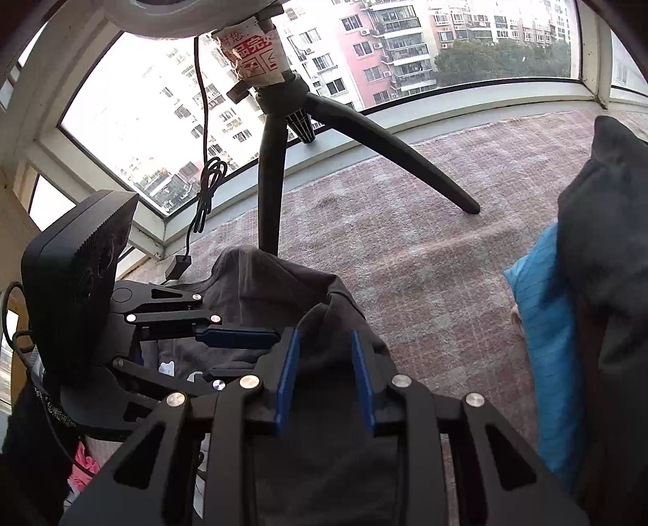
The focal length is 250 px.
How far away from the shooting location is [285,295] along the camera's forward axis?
19.2cm

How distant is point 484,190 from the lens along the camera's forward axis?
0.632 ft

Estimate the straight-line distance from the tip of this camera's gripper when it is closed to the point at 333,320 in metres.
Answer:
0.029

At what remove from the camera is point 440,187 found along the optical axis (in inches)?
6.68

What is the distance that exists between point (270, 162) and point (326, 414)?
17.5 centimetres

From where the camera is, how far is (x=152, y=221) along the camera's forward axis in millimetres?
343

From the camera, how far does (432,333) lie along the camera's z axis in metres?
0.164

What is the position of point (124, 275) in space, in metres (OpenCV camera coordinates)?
(-0.427, 0.010, 0.406)

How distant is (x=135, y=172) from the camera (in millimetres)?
277

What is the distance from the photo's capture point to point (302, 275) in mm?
182

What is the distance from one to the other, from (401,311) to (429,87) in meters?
0.299

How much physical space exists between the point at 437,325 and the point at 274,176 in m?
0.153

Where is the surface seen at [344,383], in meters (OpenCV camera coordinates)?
(0.014, 0.079, 0.160)

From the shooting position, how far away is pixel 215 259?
0.973 ft

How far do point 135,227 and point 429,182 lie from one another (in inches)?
16.41

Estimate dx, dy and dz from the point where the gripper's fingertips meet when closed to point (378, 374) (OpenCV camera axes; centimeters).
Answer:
(1.8, 0.1, -4.7)

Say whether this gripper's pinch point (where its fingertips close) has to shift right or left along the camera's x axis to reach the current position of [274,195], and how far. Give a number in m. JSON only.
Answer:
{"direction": "left", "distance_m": 0.035}

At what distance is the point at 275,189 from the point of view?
0.157 m

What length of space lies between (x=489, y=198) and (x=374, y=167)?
13.0 centimetres

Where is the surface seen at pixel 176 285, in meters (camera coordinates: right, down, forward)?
(-0.195, 0.020, 0.288)

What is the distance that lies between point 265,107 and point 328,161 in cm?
17.9

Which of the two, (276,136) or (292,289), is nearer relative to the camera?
(276,136)

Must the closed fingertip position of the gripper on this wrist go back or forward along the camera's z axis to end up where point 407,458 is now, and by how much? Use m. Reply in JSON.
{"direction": "back", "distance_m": 0.085}

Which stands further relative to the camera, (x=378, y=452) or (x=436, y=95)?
(x=436, y=95)

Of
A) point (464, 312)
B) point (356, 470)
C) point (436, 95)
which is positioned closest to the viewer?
point (356, 470)

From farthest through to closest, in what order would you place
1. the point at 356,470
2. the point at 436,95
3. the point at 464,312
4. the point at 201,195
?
the point at 436,95, the point at 201,195, the point at 464,312, the point at 356,470

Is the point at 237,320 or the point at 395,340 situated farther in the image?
the point at 237,320
